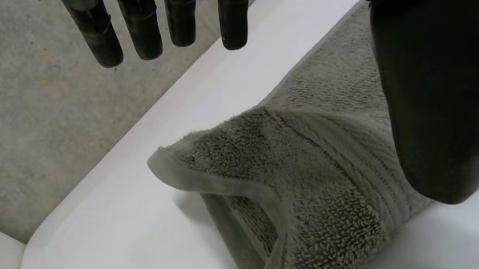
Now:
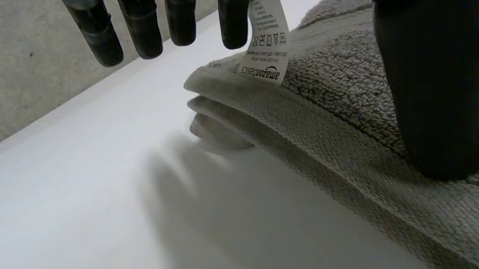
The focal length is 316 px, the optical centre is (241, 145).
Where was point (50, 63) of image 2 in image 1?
[131, 74]
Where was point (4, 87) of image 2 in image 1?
[98, 105]
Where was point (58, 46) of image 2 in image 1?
[135, 57]
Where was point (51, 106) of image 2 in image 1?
[140, 114]
